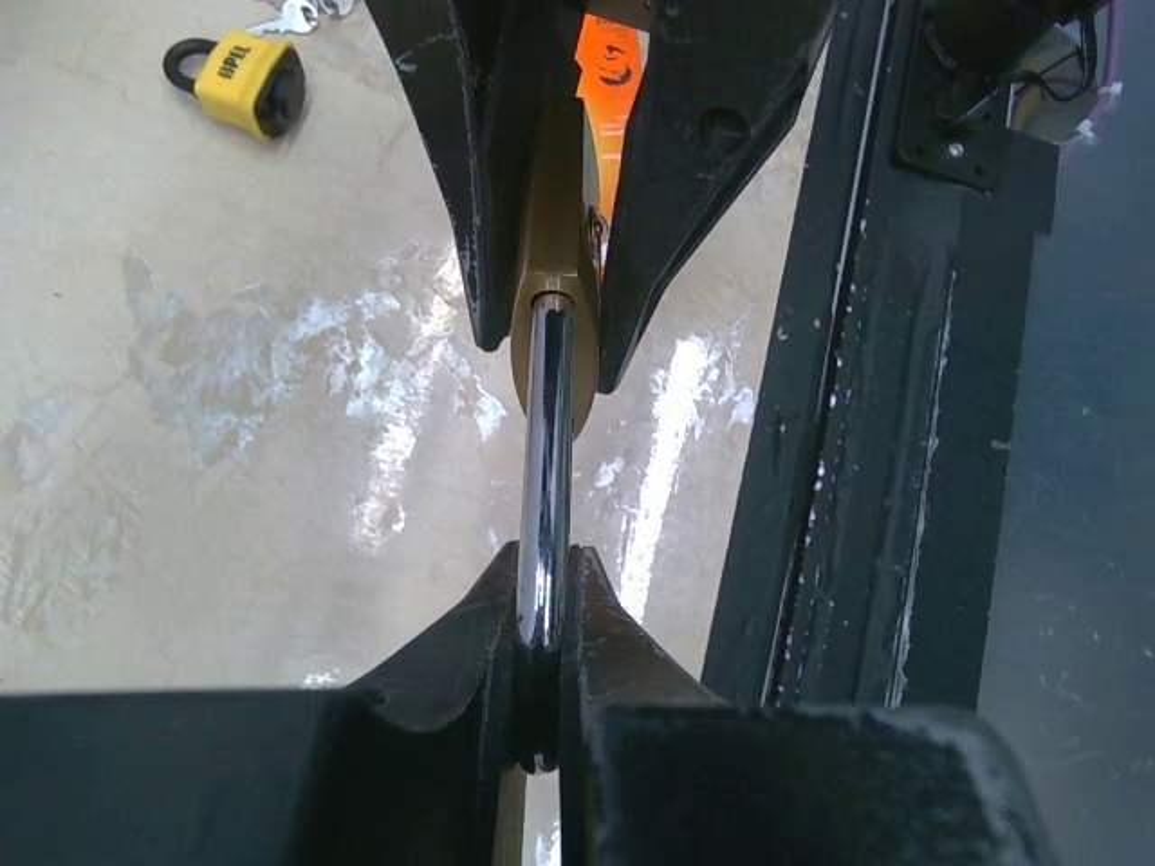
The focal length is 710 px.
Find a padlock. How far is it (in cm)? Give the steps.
Pixel: (249, 82)
Endpoints: (165, 62), (303, 96)
Apparent size = sqrt((303 - 165)^2 + (96 - 62)^2) = 142 px
Physical size ≈ 7.0 cm
Distance = focal length * physical size / apparent size = 710 * 7.0 / 142 = 35.0 cm
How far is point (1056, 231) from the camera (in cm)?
43.9
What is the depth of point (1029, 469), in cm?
40.4
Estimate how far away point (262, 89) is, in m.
0.348
